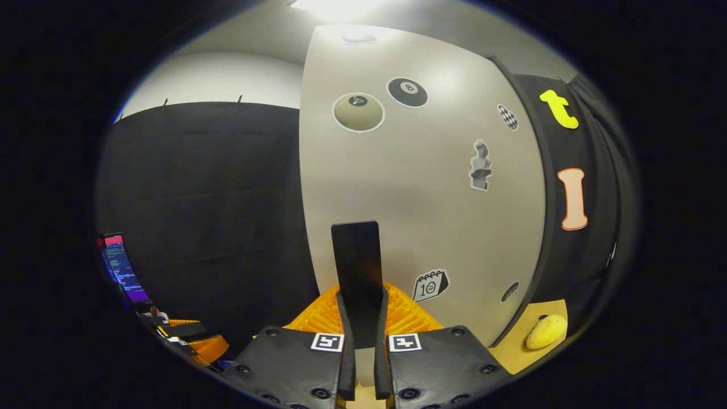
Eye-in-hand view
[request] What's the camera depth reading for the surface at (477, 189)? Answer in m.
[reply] ~0.170 m
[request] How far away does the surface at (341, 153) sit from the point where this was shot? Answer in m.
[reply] ~0.144 m
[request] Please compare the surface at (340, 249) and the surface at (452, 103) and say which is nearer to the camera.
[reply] The surface at (340, 249)
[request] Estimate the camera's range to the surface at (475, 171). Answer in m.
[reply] ~0.170 m
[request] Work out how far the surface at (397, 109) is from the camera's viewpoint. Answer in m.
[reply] ~0.150 m
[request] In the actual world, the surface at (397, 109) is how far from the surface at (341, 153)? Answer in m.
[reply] ~0.076 m
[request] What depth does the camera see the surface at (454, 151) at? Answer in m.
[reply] ~0.164 m
